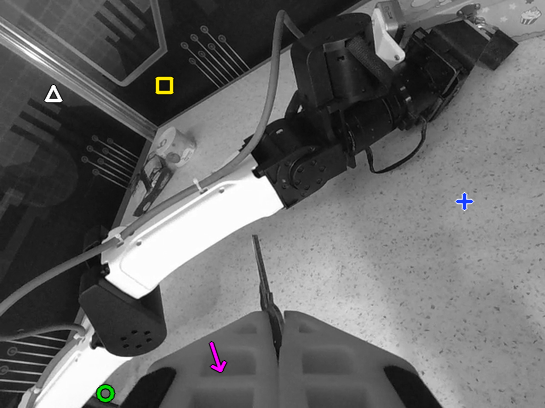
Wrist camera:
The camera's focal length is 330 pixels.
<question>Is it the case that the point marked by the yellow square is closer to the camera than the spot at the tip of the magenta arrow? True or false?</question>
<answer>false</answer>
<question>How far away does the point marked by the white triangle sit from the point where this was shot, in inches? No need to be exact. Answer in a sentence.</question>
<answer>The estimated depth of the point marked by the white triangle from the camera is 34 in.</answer>
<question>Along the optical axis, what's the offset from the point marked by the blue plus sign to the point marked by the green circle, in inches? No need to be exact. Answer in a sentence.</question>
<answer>With the point marked by the blue plus sign set to zero depth, the point marked by the green circle sits at 10 in.</answer>
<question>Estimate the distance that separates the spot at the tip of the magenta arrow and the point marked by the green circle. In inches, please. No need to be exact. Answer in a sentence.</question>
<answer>The segment joining the spot at the tip of the magenta arrow and the point marked by the green circle has a length of 25 in.</answer>
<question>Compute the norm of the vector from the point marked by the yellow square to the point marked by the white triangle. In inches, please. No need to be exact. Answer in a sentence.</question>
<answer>Going straight from the point marked by the yellow square to the point marked by the white triangle covers 11 in.</answer>
